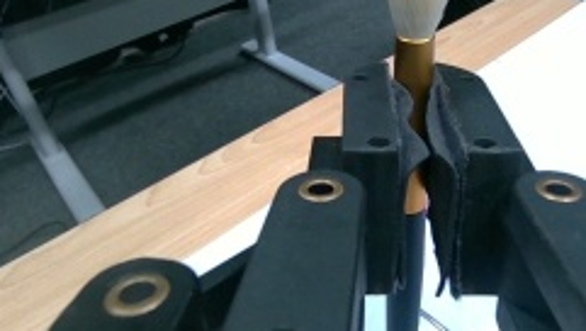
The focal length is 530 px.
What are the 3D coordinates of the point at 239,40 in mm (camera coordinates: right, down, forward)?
(-203, -490, 2089)

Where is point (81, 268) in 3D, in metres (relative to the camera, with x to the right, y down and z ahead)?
(-0.122, 0.060, 0.337)

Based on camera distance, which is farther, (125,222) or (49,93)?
(49,93)

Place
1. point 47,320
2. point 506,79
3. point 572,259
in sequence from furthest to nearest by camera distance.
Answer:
point 506,79 > point 47,320 > point 572,259

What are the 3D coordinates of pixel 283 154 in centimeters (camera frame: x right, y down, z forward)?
(-0.6, -0.9, 39.7)

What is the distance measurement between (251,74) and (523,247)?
6.002ft

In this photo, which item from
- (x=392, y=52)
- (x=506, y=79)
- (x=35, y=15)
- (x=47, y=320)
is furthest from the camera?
(x=392, y=52)

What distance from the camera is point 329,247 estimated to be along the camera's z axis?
0.07m

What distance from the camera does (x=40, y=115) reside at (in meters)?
1.54

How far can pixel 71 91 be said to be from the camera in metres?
1.95

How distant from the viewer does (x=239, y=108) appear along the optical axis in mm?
1690

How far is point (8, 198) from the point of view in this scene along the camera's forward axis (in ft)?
5.08

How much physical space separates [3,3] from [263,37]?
73.9 centimetres

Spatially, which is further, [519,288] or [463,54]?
[463,54]

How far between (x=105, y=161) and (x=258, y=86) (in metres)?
0.52

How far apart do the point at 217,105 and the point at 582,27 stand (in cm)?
138.1

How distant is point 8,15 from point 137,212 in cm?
139.5

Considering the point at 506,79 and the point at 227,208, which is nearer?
the point at 227,208

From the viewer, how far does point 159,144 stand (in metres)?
1.60

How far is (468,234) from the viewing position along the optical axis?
0.274 feet

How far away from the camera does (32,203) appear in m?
1.52

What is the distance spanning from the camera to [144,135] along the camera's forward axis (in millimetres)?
1656
